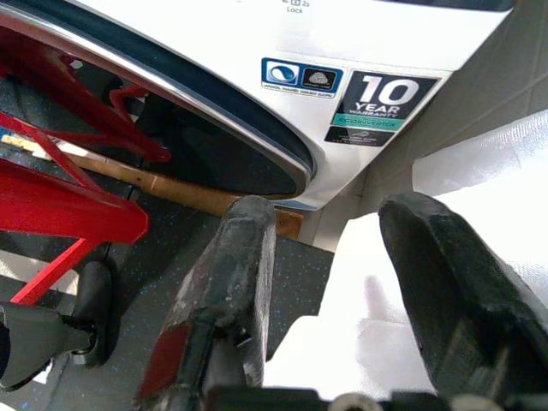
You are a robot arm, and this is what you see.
Point x=252, y=242 is how far from the camera, in cm?
Answer:
About 6.8 cm
Which is farther out, point x=187, y=55 or point x=438, y=260?
Answer:
Point x=187, y=55
I want to know how far point x=130, y=28 is from the camera. Measure in cm.
Answer:
About 19.4 cm
Say how far point x=258, y=57 is from point x=419, y=56. Measure in cm.
Answer:
About 8.6 cm
Point x=419, y=56 — depth, in cm?
Answer:
About 17.6 cm
How far from point x=122, y=202 is point x=252, y=242, in cm?
Answer:
About 66.7 cm
what depth is point x=122, y=202 at
Measure in cm.
Answer:
About 66.8 cm
